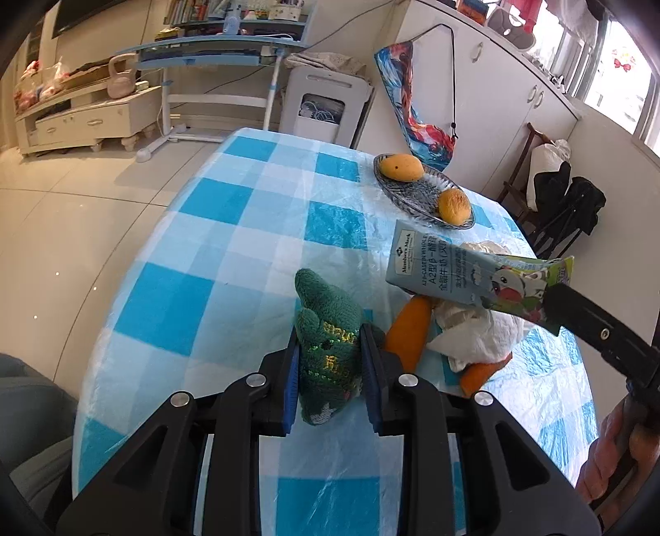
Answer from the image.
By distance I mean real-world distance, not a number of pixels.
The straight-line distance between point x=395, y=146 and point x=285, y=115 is 53 centimetres.
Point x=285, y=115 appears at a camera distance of 99 centimetres.
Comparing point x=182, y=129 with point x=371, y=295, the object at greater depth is point x=182, y=129.
